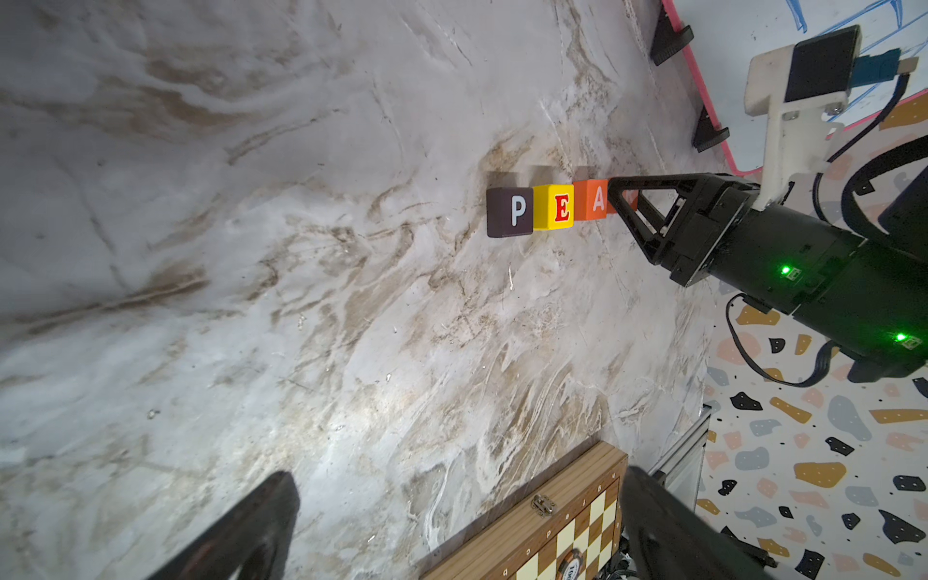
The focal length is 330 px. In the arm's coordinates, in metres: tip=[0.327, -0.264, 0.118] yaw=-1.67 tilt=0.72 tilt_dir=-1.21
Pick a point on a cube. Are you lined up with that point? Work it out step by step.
Cube: at (591, 204)
Going straight down, the gripper lands at: (340, 373)
Gap right in the picture: about 0.197 m
Gap up in the picture: about 0.092 m
Picture right, in the arm's axes = (cos(yaw), sin(yaw)) = (cos(-1.67), sin(-1.67)) = (-0.099, -0.995)
Picture up, in the arm's axes = (-sin(yaw), cos(yaw)) = (0.995, -0.099)
Move = gap right * picture right + gap up * picture up = 0.197 * (-0.099, -0.995) + 0.092 * (0.995, -0.099) = (0.072, -0.205) m
New position = tip + move = (0.327, -0.264) + (0.072, -0.205) = (0.399, -0.469) m
Length of the move = sqrt(0.072^2 + (-0.205)^2) = 0.217 m
Lined up (within 0.02 m)? 0.217 >= 0.02, so no
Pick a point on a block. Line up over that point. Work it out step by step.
Block: at (510, 202)
Going straight down, the gripper lands at: (340, 373)
Gap right in the picture: about 0.107 m
Gap up in the picture: about 0.088 m
Picture right, in the arm's axes = (cos(yaw), sin(yaw)) = (cos(-1.67), sin(-1.67)) = (-0.099, -0.995)
Picture up, in the arm's axes = (-sin(yaw), cos(yaw)) = (0.995, -0.099)
Move = gap right * picture right + gap up * picture up = 0.107 * (-0.099, -0.995) + 0.088 * (0.995, -0.099) = (0.077, -0.115) m
New position = tip + move = (0.327, -0.264) + (0.077, -0.115) = (0.404, -0.379) m
Length of the move = sqrt(0.077^2 + (-0.115)^2) = 0.138 m
Already lined up (within 0.02 m)? 0.138 >= 0.02, so no
